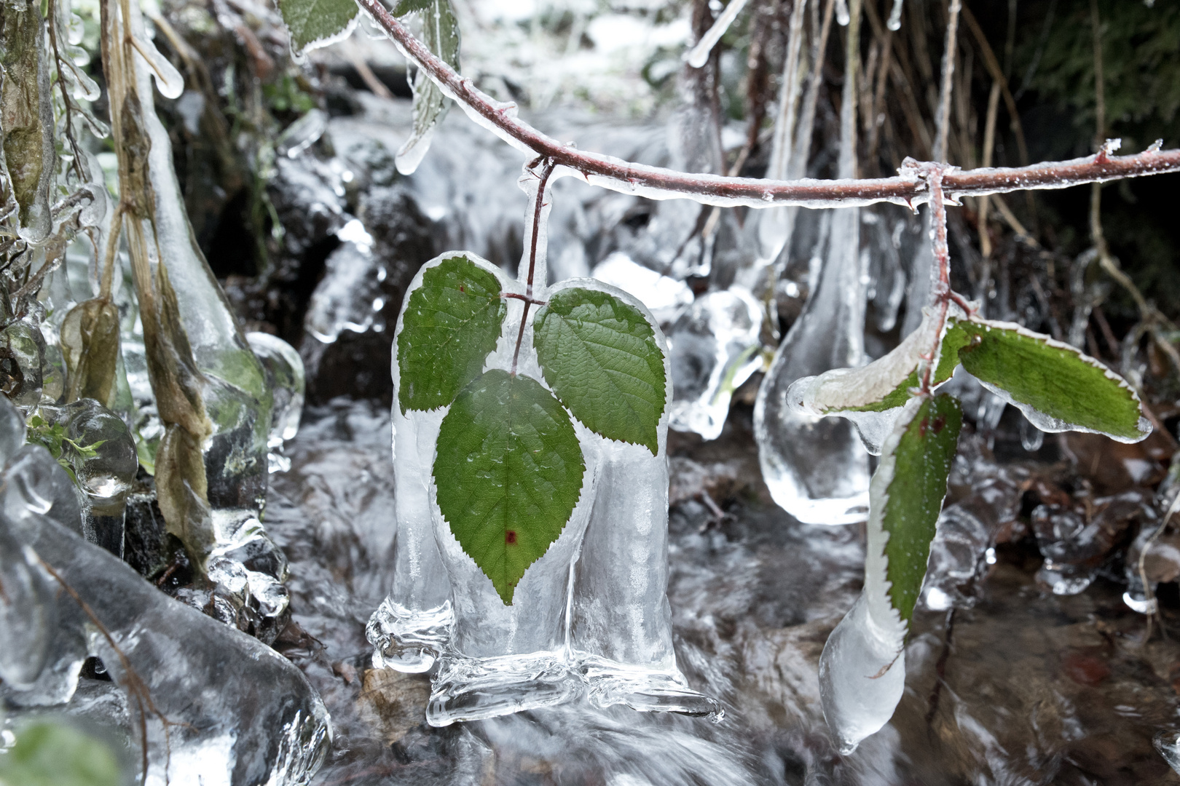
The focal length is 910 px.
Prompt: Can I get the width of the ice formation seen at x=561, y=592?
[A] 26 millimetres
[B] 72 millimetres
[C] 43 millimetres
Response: [B] 72 millimetres

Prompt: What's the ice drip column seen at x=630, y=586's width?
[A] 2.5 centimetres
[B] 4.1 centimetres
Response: [A] 2.5 centimetres

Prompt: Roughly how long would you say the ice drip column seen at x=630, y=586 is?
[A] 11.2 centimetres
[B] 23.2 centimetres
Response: [A] 11.2 centimetres

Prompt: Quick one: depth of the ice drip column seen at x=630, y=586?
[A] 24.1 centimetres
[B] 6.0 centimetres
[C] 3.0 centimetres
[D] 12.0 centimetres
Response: [A] 24.1 centimetres

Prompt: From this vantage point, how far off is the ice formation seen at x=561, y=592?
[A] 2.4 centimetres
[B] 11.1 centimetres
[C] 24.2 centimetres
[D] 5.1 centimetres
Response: [C] 24.2 centimetres

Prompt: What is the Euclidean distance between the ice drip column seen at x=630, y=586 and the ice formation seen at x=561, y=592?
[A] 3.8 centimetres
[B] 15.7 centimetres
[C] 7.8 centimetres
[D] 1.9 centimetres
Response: [D] 1.9 centimetres

